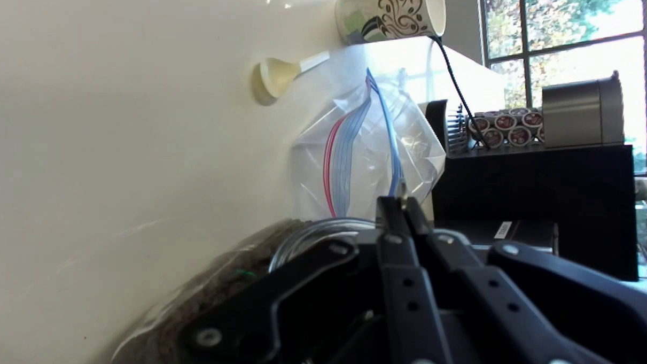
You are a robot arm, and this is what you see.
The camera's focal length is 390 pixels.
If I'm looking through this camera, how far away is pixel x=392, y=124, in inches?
The range from the camera to pixel x=392, y=124 is 15.7 inches.

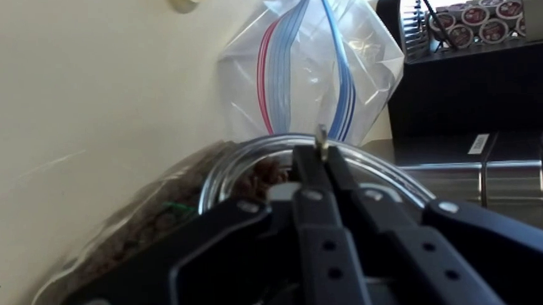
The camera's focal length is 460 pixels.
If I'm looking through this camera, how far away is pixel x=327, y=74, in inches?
The range from the camera to pixel x=327, y=74 is 14.0 inches.

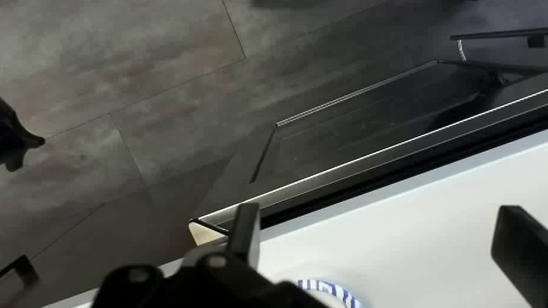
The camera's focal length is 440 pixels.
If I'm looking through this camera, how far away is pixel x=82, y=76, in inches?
The range from the camera to pixel x=82, y=76 is 55.6 inches.

